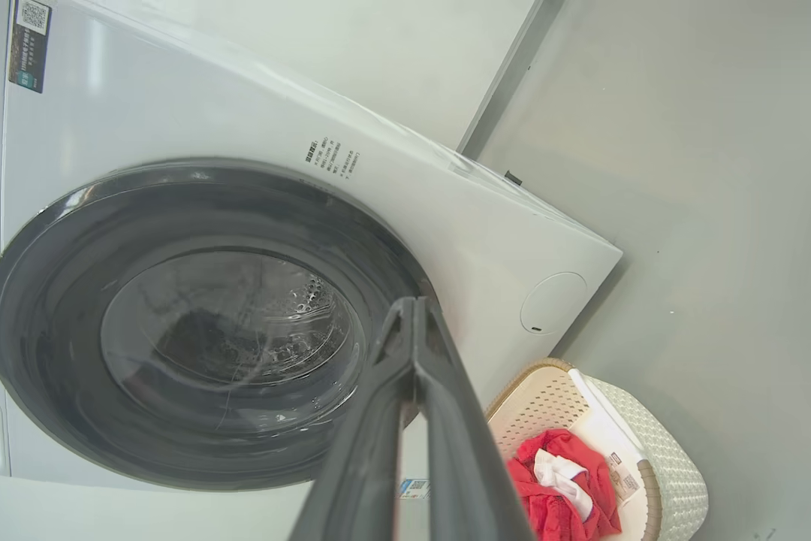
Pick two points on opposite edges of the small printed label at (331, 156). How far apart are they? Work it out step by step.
True size ≈ 4.8 cm
Endpoints: (308, 146), (355, 166)
Size in pixels = √((355 − 308)² + (166 − 146)²) = 51 px
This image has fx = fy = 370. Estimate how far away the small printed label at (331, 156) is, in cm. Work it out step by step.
Distance = focal length × true size / size in pixels = 370 × 4.8 / 51 = 34.8 cm
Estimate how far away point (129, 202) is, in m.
0.32
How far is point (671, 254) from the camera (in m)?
0.51
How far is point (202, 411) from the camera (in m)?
0.52
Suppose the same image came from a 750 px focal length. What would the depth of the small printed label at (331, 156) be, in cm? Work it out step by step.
Distance = focal length × true size / size in pixels = 750 × 4.8 / 51 = 70.6 cm
